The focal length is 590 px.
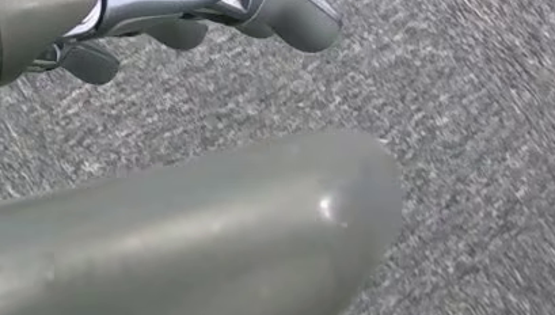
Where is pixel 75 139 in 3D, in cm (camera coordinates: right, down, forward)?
(-14.6, -1.3, 40.5)

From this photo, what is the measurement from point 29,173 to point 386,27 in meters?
0.294

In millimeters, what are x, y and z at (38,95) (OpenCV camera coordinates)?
(-173, -45, 406)

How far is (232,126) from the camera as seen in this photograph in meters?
0.431

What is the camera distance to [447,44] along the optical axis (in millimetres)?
489

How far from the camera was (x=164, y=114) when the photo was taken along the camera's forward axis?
423 mm

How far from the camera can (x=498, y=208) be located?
18.40 inches

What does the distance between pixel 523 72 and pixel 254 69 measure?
0.218 m

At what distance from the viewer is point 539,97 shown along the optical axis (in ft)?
1.629

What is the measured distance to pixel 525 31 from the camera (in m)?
0.507

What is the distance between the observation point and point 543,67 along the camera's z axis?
504 millimetres

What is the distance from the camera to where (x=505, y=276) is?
457mm

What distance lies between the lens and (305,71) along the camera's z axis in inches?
17.89

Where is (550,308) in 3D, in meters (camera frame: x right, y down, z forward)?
(0.200, 0.113, 0.459)

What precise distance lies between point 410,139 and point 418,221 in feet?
0.208
